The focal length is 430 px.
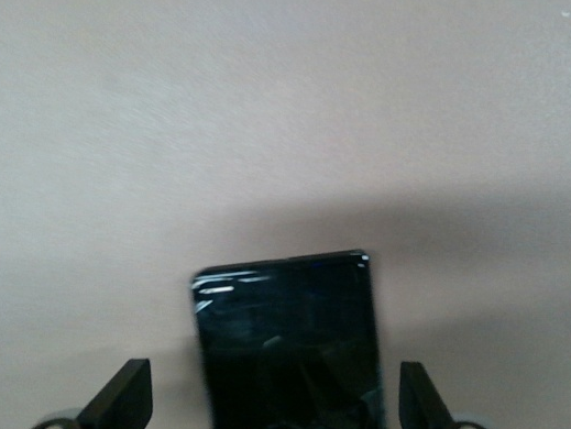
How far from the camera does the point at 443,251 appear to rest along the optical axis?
0.173 m

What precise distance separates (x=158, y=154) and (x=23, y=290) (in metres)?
0.083

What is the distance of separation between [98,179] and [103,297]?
5.0cm

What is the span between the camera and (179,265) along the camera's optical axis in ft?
0.593

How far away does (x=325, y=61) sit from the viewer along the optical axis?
170mm

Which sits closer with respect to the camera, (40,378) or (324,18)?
(324,18)

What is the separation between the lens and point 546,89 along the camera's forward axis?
6.49 inches

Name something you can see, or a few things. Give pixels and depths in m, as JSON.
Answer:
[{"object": "longer black phone", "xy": [288, 364], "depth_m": 0.172}]

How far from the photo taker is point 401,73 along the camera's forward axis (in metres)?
0.168

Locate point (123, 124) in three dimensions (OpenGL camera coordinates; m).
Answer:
(-0.066, 0.037, -0.177)

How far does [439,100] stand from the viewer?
168mm

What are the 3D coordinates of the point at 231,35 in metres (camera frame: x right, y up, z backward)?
(-0.021, 0.072, -0.171)

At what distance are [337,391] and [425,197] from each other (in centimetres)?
8.7

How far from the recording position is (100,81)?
17.6 centimetres

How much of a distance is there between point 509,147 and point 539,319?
0.241 ft

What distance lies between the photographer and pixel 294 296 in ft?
0.561
